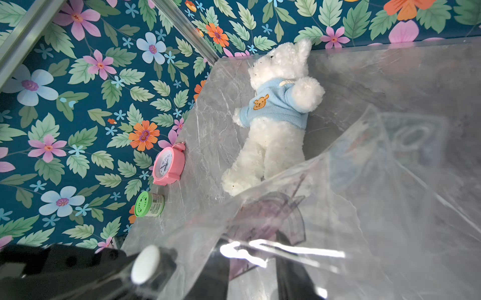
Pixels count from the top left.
### Real dimensions only: which is smaller, the pink clock or the small green-lidded jar?
Options: the pink clock | the small green-lidded jar
the small green-lidded jar

### For the small green-lidded jar to end up horizontally centred in the image, which way sideways does it need to move?
Options: right | left
right

### Which side is the blue shirt @ x=273, y=104 on compared to the pink clock in the image, right or left?
Options: left | right
right

### What is the depth of the small green-lidded jar relative to the blue shirt @ x=273, y=104, as seen from the camera: closer or farther?
Options: farther | closer
farther

### Against the white plush as a reference, what is the depth of the pink clock relative to the camera? Answer farther or closer.
Options: farther | closer
farther

### Using the small green-lidded jar as the origin, is the white plush up or down along the image's vertical axis?
Options: up | down
up

### I'm trying to figure out the layout here. Is the pink clock on the left or the right of the white plush in the photo?
Options: left | right
left

### On screen, is the blue shirt @ x=273, y=104 positioned down or up compared with the small green-lidded jar?
Options: up | down
up

